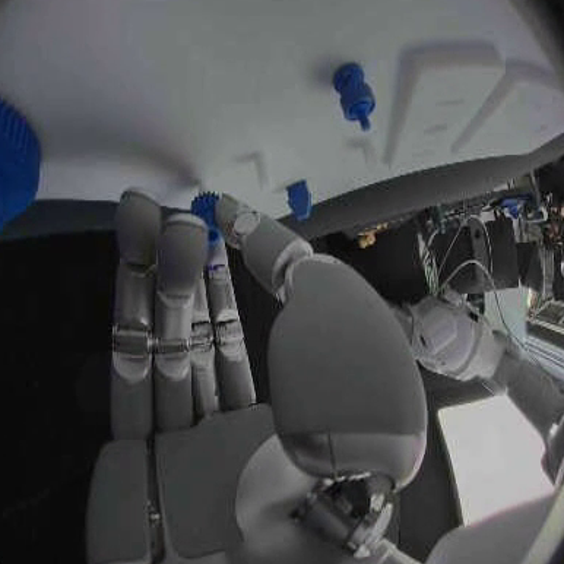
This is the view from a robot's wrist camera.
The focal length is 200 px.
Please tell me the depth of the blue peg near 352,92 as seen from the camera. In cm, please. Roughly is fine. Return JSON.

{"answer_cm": 6}

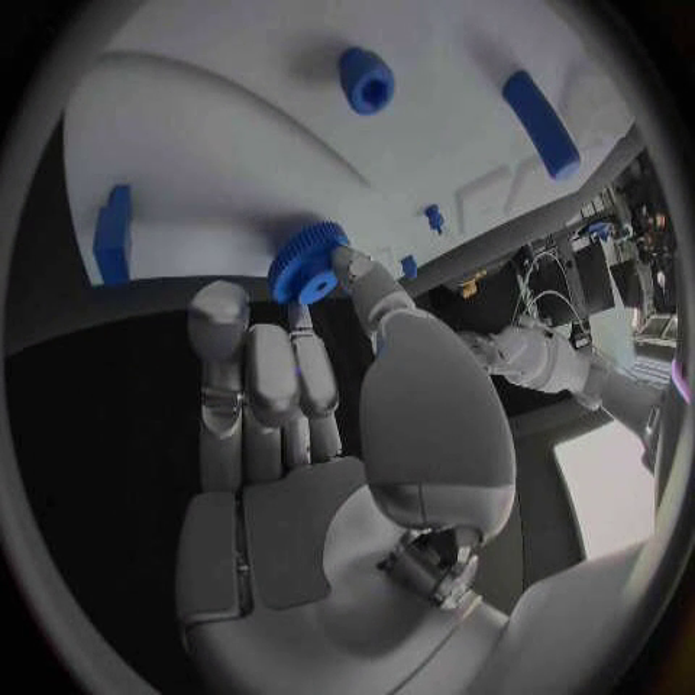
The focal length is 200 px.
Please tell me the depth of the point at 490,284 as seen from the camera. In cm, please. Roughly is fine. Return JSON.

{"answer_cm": 198}

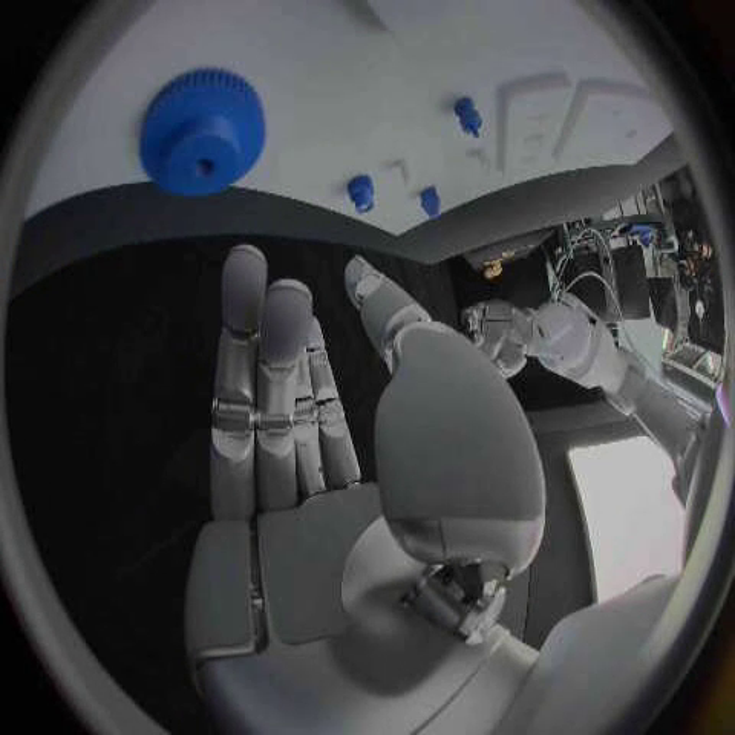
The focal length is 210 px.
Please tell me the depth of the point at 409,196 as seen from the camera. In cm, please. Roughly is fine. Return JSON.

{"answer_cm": 19}

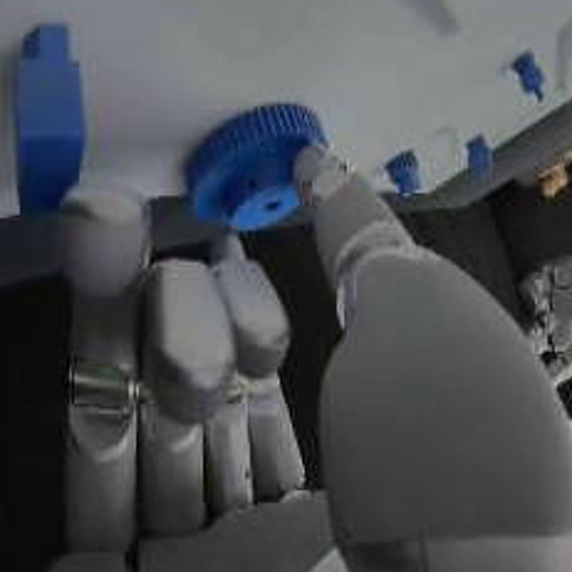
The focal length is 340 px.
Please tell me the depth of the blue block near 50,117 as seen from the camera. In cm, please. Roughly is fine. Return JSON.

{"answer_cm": 5}

